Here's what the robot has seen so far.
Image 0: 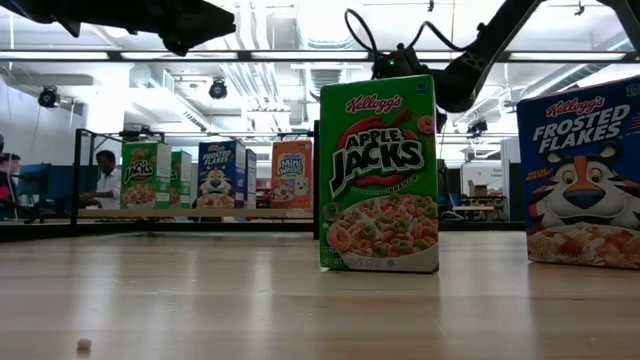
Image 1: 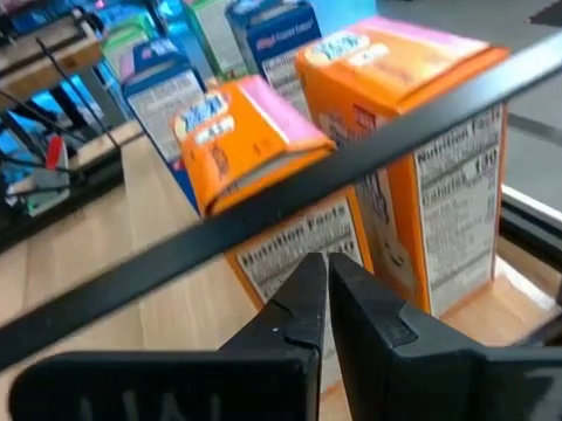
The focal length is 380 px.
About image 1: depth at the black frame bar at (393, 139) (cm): 7.8
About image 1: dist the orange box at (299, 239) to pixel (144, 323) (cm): 17.5
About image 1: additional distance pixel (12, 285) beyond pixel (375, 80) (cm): 28.5
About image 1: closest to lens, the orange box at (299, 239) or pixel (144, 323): orange box at (299, 239)
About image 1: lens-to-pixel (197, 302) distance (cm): 24.9
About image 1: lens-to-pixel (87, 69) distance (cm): 134.9
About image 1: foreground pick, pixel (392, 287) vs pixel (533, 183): pixel (392, 287)
